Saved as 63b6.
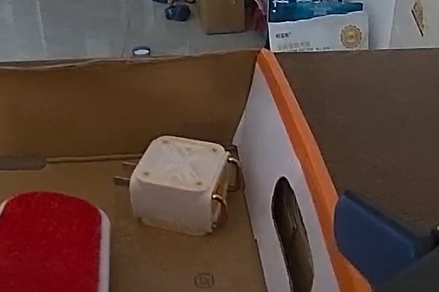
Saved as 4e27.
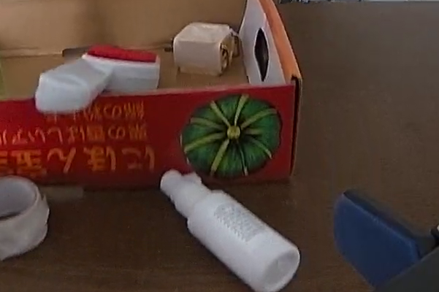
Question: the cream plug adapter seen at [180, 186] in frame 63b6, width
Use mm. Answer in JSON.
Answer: {"value_mm": 48}

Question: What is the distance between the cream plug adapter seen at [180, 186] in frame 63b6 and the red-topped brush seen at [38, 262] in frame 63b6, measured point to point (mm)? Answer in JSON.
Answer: {"value_mm": 89}

